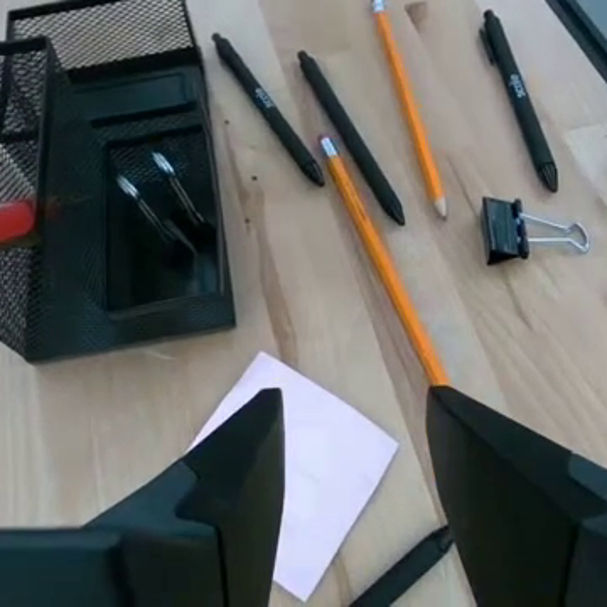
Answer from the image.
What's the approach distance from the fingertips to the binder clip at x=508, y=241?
approx. 16.6 centimetres
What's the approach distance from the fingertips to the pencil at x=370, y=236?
approx. 18.0 centimetres
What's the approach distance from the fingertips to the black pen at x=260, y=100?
approx. 25.4 centimetres
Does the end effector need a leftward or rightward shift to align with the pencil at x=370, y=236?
right
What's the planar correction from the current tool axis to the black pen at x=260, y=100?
3.6 centimetres to the left, 6.1 centimetres up
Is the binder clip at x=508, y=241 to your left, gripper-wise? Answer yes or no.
no
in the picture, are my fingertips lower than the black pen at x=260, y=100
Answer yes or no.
yes
